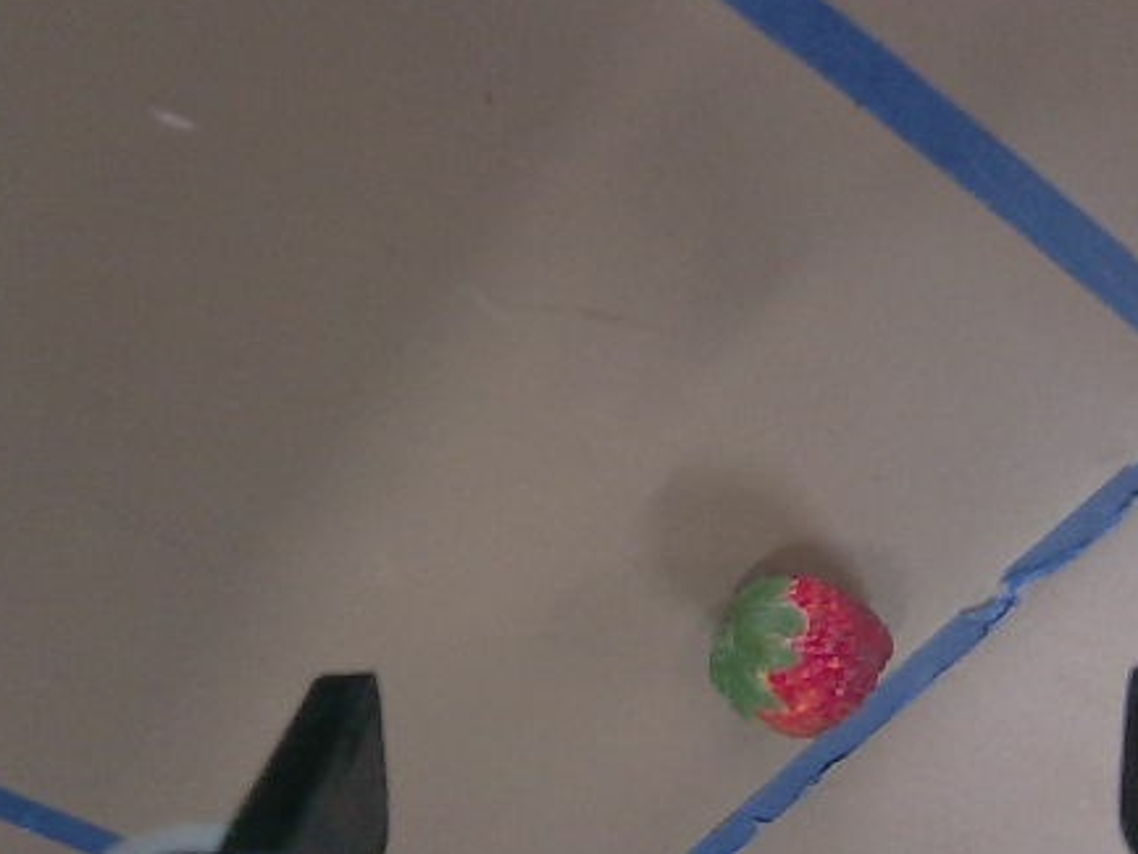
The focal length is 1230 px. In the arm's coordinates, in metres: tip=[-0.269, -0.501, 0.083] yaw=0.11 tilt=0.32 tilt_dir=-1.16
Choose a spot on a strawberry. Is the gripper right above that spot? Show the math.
Strawberry: pixel (800, 655)
Spot straight below the gripper: (683, 393)
Gap right in the image ~ 0.019 m
Gap up in the image ~ -0.044 m
Image right, in the arm's axes = (cos(yaw), sin(yaw)) = (cos(0.11), sin(0.11)) = (0.994, 0.110)
Image up, in the arm's axes = (-sin(yaw), cos(yaw)) = (-0.110, 0.994)
Move = gap right * image right + gap up * image up = 0.019 * (0.994, 0.110) + (-0.044) * (-0.110, 0.994) = (0.024, -0.042) m
Target = tip + move = (-0.269, -0.501) + (0.024, -0.042) = (-0.245, -0.543) m
Length of the move = sqrt(0.024**2 + (-0.042)**2) = 0.048 m
Lined up (within 0.02 m)? 0.048 >= 0.02, so no
